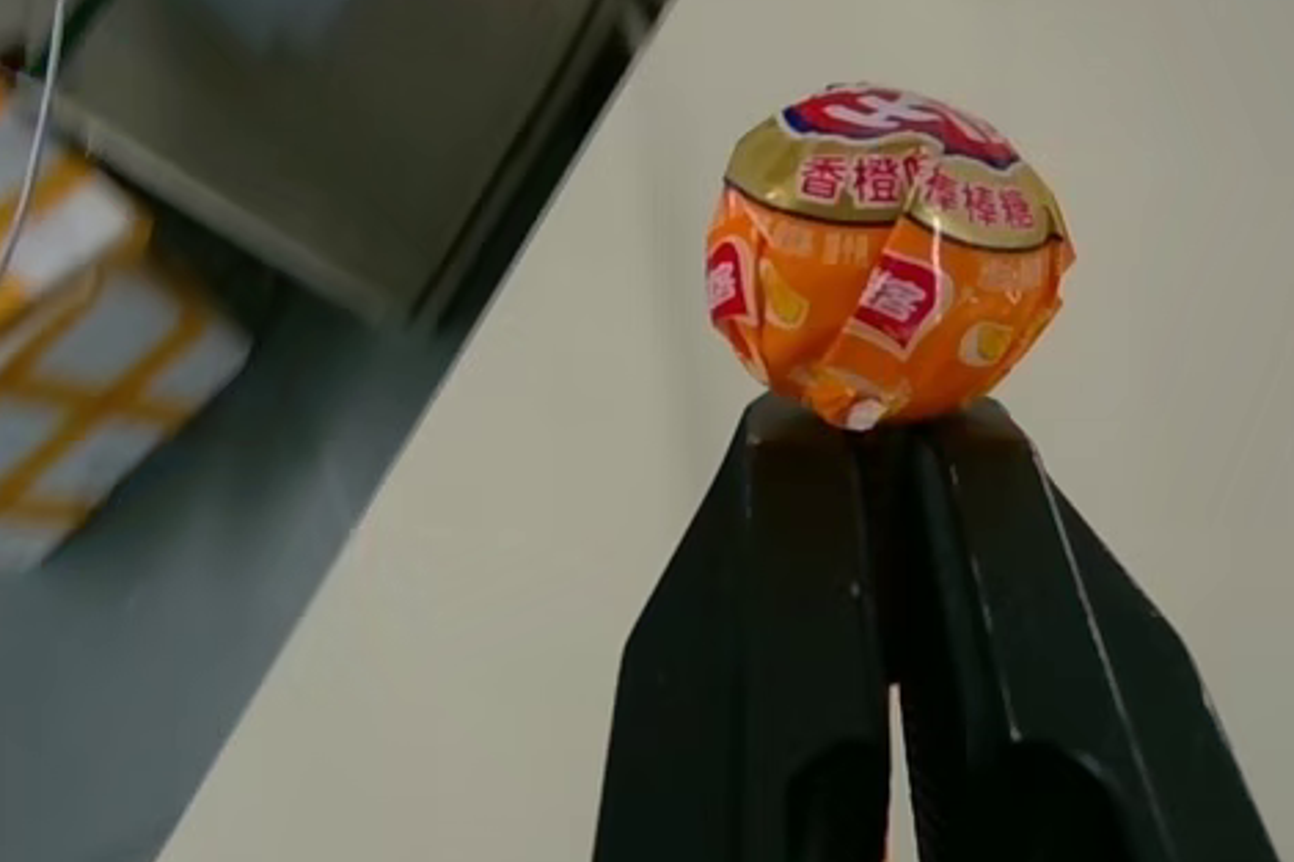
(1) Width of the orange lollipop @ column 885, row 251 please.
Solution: Roughly 2.6 cm
